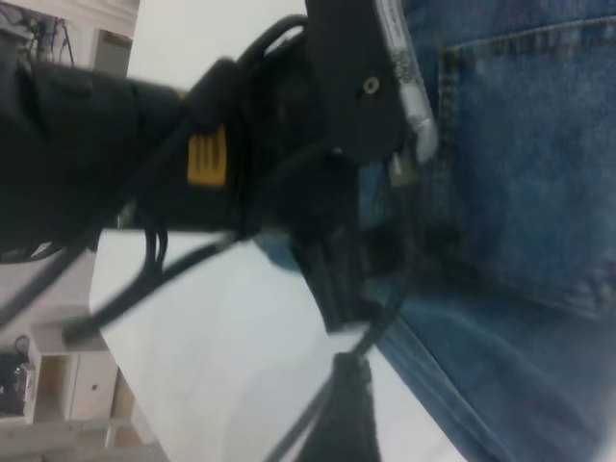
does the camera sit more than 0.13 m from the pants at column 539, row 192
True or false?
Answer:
true
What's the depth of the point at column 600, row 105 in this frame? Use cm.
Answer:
25.4 cm
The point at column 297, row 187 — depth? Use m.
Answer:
0.239 m
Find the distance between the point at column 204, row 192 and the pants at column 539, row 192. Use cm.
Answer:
15.5 cm
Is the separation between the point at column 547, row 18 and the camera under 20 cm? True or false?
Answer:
false
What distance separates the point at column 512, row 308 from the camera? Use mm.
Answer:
281 mm
